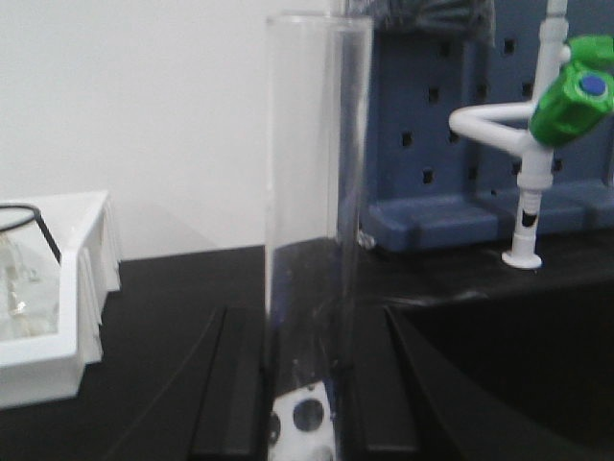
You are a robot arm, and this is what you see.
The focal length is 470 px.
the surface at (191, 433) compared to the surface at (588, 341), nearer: The surface at (191, 433)
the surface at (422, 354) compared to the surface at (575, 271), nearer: The surface at (422, 354)
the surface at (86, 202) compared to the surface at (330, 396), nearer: The surface at (330, 396)
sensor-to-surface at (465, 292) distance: 51.7 centimetres
